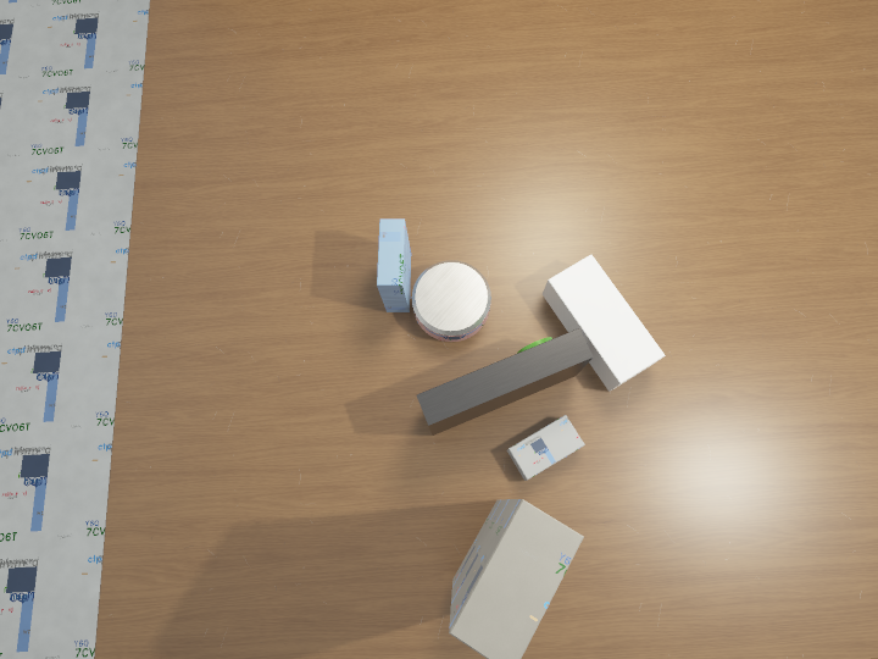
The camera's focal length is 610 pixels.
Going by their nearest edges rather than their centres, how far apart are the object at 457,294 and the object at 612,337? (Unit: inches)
Around 2.3 inches.

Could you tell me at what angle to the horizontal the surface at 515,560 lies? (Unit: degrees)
Around 0°.

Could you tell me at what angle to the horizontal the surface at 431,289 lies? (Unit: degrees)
Around 0°.

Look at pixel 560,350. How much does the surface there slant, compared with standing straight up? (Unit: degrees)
Around 90°.

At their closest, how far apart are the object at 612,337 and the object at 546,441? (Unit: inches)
Around 2.3 inches.

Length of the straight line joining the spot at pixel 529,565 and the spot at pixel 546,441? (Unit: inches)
Around 10.1 inches.

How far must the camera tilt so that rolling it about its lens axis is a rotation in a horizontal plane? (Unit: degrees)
Around 16°.

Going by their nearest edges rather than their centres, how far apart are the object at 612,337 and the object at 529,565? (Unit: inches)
Around 6.2 inches.

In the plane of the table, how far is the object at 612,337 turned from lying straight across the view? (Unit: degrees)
Around 59°.

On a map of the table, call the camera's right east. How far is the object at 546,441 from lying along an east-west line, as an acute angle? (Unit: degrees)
Around 30°.

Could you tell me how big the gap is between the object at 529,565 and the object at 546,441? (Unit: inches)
Around 1.2 inches.

